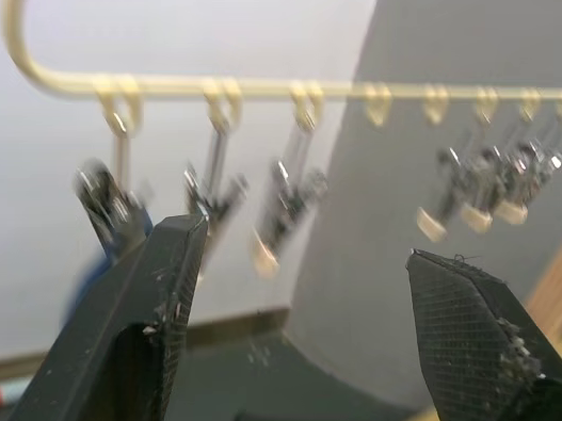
<question>Report the depth value at the surface at (516, 355). (in cm) Round it. Digits only.</question>
<answer>6</answer>
<question>what depth is the surface at (144, 399) at
(in cm) Round it. Digits only.</question>
<answer>7</answer>
<question>Quick one: depth of the surface at (544, 381)? (in cm) Round it. Digits only.</question>
<answer>6</answer>
<question>Where along the depth axis is the surface at (116, 301), counting from the camera? (in cm) Round it. Digits only.</question>
<answer>7</answer>
<question>Can you tell how far the surface at (178, 248) is from the camera? (in cm) Round it. Digits only.</question>
<answer>8</answer>
<question>Is the surface at (552, 413) more distant from the camera than 3 cm?</question>
<answer>yes</answer>
